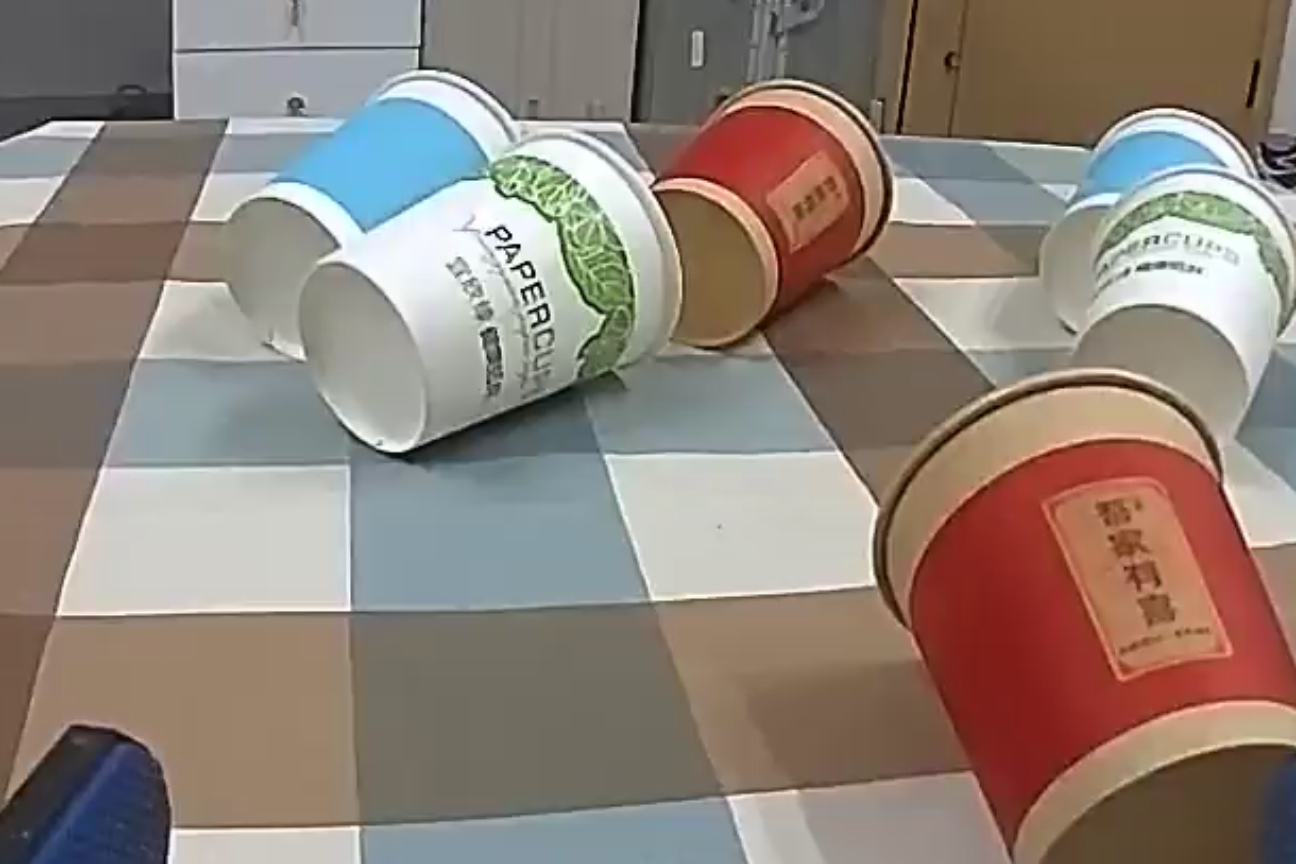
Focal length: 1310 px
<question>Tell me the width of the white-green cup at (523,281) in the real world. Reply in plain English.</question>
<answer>Approximately 60 mm.</answer>
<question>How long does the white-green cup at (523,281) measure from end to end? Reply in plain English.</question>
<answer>Looks like 104 mm.</answer>
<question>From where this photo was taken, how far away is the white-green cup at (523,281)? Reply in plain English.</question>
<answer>The depth is 331 mm.</answer>
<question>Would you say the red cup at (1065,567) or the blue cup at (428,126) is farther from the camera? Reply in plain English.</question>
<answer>I'd go with the blue cup.</answer>
